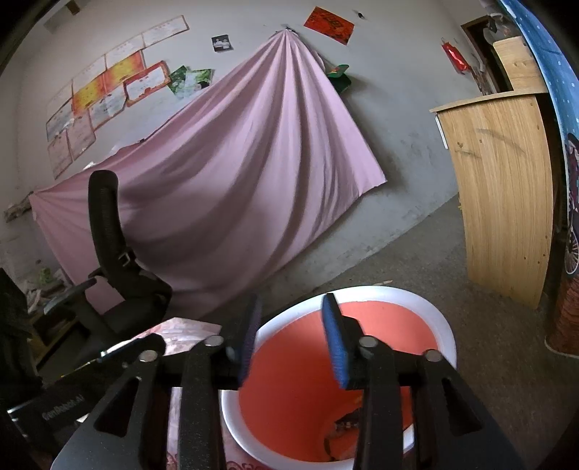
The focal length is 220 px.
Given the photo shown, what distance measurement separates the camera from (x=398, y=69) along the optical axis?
114.9 centimetres

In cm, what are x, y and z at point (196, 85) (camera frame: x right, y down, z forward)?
(-48.4, -83.5, 90.0)

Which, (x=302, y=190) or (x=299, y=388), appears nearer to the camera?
(x=299, y=388)

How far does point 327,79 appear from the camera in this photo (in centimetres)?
97.1

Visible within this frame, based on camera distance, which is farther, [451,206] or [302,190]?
[451,206]

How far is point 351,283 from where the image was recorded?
117.3cm

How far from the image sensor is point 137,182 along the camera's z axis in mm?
854

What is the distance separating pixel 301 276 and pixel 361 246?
410mm

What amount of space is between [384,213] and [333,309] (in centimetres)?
135.3

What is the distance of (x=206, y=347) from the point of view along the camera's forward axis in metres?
0.073

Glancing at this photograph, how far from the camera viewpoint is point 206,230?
99.9cm

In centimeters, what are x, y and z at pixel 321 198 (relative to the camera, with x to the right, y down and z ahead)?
(17.8, -21.8, 111.2)

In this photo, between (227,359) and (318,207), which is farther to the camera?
(318,207)

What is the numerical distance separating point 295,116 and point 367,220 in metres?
0.729

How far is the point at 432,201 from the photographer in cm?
140.1

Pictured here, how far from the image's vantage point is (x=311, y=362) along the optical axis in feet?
1.053

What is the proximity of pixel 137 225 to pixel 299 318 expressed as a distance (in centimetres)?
95.3

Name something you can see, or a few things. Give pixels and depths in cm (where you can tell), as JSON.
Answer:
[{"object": "pink sheet", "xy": [235, 174], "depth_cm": 98.8}, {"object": "wooden cabinet", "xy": [507, 188]}, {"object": "black office chair", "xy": [112, 260], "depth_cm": 54.0}]
